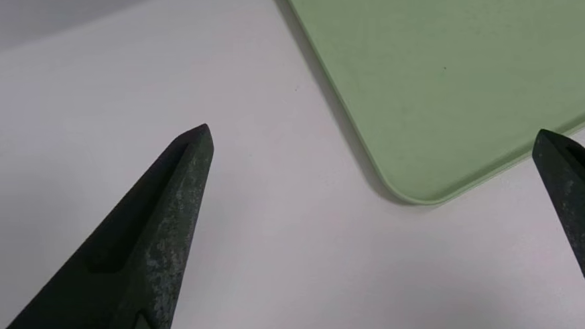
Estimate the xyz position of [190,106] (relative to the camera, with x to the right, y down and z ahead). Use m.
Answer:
(-0.069, -0.040, 0.306)

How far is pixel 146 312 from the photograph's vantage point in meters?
0.08

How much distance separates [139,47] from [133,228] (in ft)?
0.84

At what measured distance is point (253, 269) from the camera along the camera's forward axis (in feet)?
0.94

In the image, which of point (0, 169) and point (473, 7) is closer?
point (0, 169)

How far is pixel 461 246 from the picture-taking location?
0.960 ft

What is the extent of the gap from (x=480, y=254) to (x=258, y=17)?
23.4 centimetres

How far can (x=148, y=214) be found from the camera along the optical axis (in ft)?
0.29

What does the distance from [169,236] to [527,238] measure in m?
0.28

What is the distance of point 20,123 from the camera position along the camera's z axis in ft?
0.98

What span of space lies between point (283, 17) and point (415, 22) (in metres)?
0.10

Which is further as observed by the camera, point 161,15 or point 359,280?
point 161,15

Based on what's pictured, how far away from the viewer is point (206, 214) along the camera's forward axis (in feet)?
0.96

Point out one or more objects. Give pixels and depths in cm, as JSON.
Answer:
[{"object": "tray", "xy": [480, 45], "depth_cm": 32.1}]

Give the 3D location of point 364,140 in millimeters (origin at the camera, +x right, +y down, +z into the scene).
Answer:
(51, -17, 297)

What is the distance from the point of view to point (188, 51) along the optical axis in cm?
31.4

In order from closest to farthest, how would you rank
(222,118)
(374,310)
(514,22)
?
1. (374,310)
2. (222,118)
3. (514,22)

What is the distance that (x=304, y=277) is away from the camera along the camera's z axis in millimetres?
286
